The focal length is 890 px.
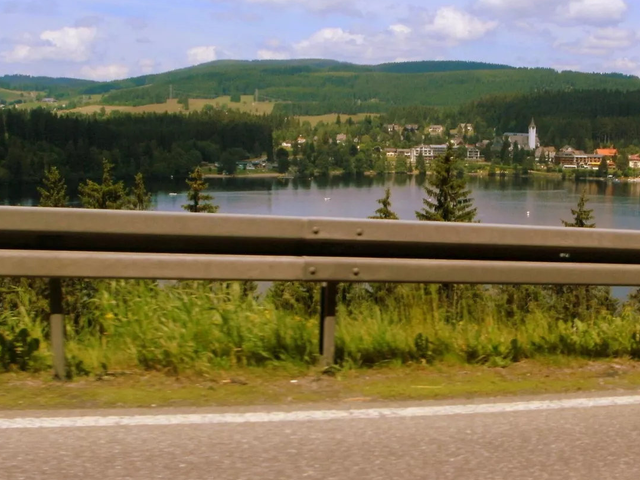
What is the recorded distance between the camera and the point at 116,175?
28.6 metres

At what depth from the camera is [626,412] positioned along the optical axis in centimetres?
443

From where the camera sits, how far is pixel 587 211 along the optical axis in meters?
33.3

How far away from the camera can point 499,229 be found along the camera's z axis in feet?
16.7

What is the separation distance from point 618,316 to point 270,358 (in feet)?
9.36

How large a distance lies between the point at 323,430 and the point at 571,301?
4439mm

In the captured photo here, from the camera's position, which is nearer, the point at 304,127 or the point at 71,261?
the point at 71,261

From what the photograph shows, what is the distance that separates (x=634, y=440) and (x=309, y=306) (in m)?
3.50

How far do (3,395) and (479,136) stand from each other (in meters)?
75.7

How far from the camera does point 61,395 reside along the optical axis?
4.59 m

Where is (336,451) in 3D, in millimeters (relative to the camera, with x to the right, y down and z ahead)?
(72, 897, 3789)

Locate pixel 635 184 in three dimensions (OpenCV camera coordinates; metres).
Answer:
(19.06, -3.35, 52.78)

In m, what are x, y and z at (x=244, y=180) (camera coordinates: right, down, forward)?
(-2.55, -2.03, 30.40)

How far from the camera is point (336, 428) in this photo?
4105 mm

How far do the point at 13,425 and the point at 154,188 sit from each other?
928 inches

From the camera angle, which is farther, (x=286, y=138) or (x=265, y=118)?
(x=265, y=118)

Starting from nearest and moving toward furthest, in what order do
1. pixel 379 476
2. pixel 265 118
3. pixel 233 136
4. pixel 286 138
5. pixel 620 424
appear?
pixel 379 476, pixel 620 424, pixel 233 136, pixel 286 138, pixel 265 118

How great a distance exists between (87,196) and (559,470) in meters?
27.1

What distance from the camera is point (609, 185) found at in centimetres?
5163

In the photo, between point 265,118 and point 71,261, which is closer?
point 71,261

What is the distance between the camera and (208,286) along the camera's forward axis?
20.3 feet

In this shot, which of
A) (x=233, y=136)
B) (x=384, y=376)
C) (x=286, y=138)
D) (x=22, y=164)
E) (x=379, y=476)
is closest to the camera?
(x=379, y=476)

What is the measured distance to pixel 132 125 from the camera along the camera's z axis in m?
38.7
